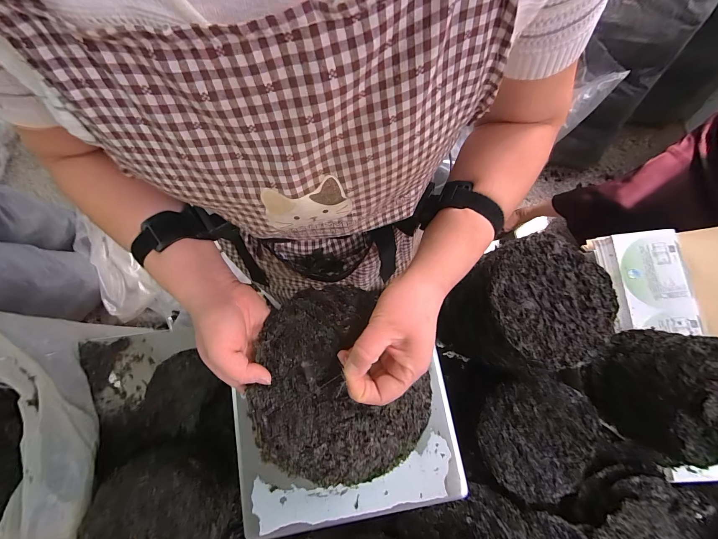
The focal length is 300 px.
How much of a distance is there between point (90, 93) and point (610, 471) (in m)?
0.89

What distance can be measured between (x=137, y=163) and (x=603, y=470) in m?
0.85

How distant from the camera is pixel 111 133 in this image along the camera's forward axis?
185 millimetres

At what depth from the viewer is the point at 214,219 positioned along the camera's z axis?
1.076 ft

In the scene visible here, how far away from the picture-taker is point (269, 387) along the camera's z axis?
0.31 m

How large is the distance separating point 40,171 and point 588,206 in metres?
2.37

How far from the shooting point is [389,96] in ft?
0.58

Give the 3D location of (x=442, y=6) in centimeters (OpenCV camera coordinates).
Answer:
(4.1, -13.1, 15.0)

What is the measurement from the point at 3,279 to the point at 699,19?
2.08m

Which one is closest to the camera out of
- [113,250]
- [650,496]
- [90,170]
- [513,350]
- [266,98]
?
[266,98]

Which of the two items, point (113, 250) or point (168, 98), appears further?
point (113, 250)

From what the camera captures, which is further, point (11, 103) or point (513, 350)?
point (513, 350)

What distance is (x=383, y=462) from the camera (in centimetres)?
29.8

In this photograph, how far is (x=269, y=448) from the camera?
0.936ft

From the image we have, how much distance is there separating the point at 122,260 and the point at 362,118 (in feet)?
4.50

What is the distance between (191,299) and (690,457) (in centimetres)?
74.3

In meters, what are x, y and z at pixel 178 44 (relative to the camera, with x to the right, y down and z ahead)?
(-0.085, -0.106, 0.143)

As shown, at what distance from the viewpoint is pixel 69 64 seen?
155 mm

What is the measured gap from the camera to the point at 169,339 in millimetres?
687

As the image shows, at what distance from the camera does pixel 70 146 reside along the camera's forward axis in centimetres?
29.6

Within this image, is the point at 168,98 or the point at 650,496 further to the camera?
the point at 650,496

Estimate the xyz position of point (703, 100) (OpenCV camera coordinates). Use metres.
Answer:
(1.473, -0.723, 1.292)

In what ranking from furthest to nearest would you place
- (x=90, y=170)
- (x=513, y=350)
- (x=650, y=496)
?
(x=650, y=496)
(x=513, y=350)
(x=90, y=170)
